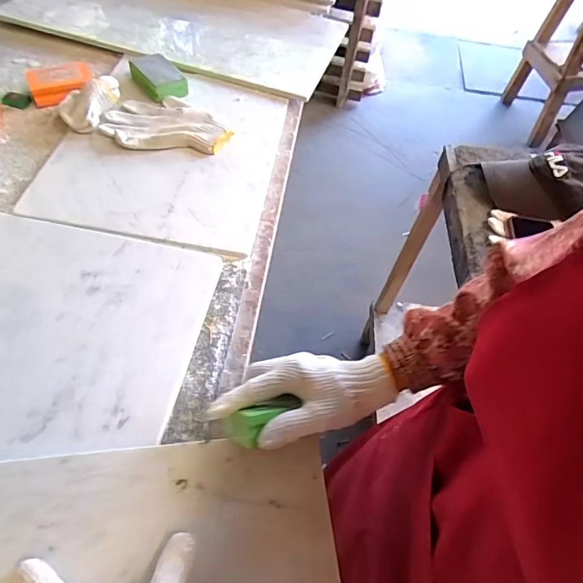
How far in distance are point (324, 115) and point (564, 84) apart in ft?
3.704

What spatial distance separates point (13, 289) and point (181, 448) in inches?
10.70

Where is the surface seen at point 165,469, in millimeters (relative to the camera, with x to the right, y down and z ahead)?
(-112, 158, 395)

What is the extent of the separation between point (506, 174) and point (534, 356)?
2.095 ft

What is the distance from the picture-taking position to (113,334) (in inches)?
18.89

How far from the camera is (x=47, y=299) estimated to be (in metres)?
0.498

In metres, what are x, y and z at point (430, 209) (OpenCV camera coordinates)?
(0.299, -0.178, 0.964)

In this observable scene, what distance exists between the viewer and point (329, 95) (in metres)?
2.327

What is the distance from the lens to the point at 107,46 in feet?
2.735

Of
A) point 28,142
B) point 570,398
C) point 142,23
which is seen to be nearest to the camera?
point 570,398

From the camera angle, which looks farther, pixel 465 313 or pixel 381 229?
pixel 381 229

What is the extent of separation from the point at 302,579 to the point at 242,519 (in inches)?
2.61

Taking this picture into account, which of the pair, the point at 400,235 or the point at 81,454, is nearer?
the point at 81,454

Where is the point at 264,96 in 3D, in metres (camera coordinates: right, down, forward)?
(-0.047, -0.337, 0.774)

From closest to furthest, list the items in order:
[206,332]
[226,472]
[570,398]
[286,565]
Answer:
[570,398]
[286,565]
[226,472]
[206,332]

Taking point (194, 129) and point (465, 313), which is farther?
point (194, 129)

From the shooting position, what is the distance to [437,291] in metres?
1.971

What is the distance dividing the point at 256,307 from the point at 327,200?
58.71 inches

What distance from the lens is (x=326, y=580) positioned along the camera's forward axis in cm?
35.8

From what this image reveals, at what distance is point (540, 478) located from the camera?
0.214m

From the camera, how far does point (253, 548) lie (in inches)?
14.40

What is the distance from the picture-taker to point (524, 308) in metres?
0.223

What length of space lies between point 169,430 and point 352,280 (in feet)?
4.262
